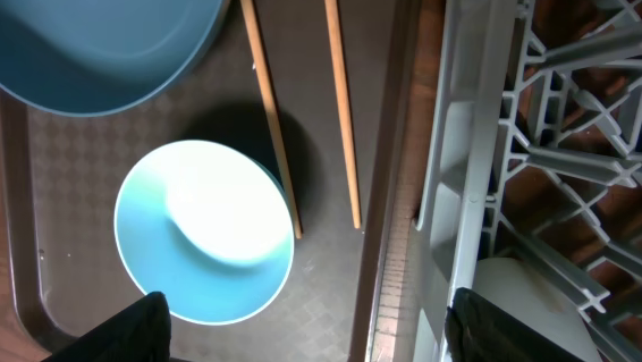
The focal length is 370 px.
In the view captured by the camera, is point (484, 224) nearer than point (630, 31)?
No

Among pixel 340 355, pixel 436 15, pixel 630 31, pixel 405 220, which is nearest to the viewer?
pixel 630 31

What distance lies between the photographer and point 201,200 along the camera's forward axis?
0.878ft

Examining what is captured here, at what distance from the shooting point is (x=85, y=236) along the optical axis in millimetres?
290

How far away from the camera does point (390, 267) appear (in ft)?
0.838

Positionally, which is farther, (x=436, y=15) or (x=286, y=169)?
(x=286, y=169)

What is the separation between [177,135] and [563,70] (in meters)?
0.247

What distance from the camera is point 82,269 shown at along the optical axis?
0.971 ft

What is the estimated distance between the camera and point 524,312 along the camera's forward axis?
7.15 inches

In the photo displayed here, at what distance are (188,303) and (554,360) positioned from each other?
0.753ft

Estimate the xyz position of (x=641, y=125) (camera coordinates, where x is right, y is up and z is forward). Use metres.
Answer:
(0.179, 0.031, 0.214)

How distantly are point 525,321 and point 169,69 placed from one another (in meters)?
0.259

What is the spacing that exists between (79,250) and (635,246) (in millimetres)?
388

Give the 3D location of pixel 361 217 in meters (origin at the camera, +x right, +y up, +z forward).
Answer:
(0.027, -0.025, 0.254)

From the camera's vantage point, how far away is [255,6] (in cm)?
24.1

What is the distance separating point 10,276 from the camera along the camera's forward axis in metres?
0.291

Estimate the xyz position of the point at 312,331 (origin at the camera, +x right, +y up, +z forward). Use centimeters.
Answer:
(-0.7, -11.4, 27.6)

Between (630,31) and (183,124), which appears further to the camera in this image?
(183,124)

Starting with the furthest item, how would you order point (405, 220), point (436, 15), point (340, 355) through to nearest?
point (340, 355) > point (405, 220) > point (436, 15)

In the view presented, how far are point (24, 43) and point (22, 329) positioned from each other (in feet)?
0.772

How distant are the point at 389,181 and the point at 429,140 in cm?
3.6

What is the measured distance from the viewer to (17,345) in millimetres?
320

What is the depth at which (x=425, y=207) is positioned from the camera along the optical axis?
22.1cm
